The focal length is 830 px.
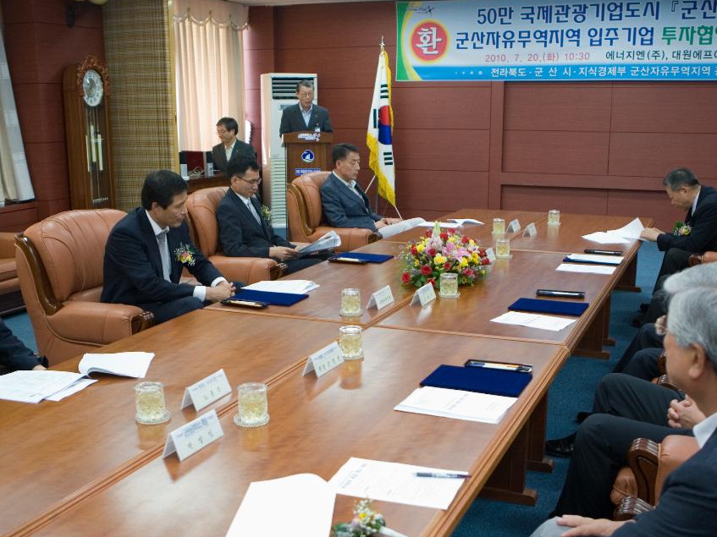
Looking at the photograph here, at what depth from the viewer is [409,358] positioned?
8.85ft

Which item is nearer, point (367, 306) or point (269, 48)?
point (367, 306)

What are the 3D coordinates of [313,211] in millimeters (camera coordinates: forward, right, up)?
(6167, -331, 417)

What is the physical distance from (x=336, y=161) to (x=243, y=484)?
465cm

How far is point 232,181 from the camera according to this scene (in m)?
5.20

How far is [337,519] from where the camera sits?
64.7 inches

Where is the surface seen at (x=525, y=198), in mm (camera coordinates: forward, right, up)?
(9692, 1945, 817)

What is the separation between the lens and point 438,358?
2.69 m

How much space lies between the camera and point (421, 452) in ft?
6.41

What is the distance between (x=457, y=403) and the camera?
7.44ft

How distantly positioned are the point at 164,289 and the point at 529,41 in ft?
21.7

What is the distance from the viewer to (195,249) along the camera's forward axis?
441cm

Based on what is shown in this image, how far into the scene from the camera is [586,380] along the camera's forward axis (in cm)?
452

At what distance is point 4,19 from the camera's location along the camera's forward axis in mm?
7092

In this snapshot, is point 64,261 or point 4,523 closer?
point 4,523

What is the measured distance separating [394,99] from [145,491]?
8.63m

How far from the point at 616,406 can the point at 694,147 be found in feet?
22.1

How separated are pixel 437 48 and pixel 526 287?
6.40 meters

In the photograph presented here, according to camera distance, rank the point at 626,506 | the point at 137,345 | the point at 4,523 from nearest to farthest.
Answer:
the point at 4,523
the point at 626,506
the point at 137,345

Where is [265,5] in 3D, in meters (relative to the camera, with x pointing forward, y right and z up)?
(10.19, -1.12, 3.17)

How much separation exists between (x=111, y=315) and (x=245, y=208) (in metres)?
1.81

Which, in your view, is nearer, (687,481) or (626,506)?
(687,481)

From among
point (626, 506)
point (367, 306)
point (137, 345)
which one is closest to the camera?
point (626, 506)
